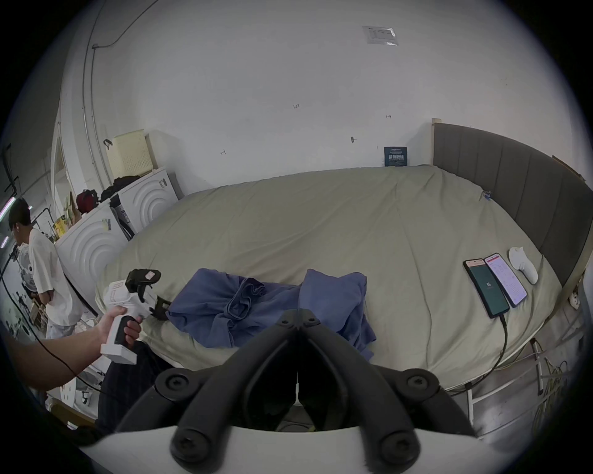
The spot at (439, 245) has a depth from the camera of 14.2 inches.
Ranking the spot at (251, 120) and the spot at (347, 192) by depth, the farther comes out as the spot at (251, 120).
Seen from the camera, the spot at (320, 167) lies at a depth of 46.6 inches.
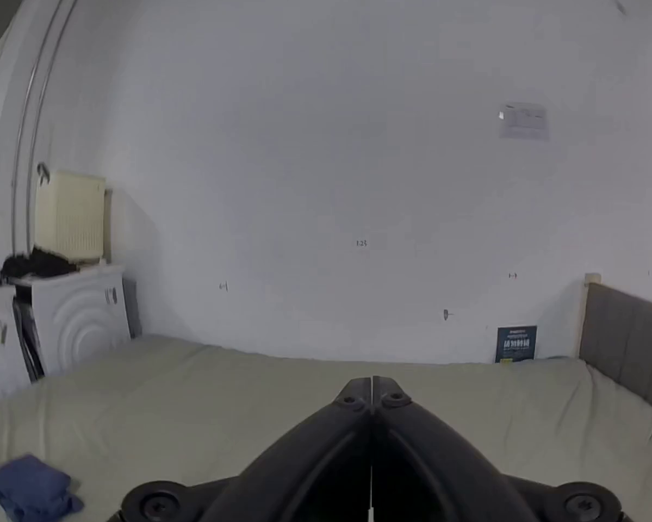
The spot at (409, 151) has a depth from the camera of 44.1 inches.
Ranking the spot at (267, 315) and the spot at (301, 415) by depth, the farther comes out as the spot at (267, 315).
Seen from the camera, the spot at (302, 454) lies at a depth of 2.6 inches.
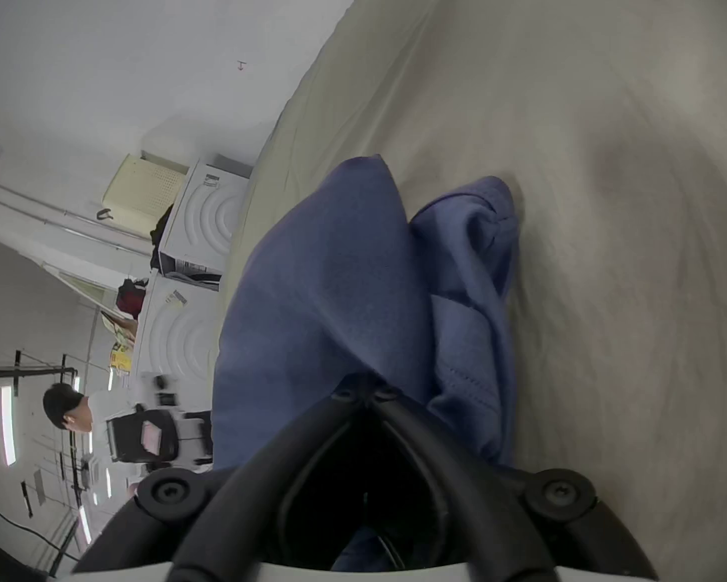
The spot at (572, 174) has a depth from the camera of 2.6 inches.
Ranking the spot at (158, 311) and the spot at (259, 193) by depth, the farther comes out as the spot at (158, 311).
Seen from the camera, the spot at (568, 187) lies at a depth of 2.6 inches.
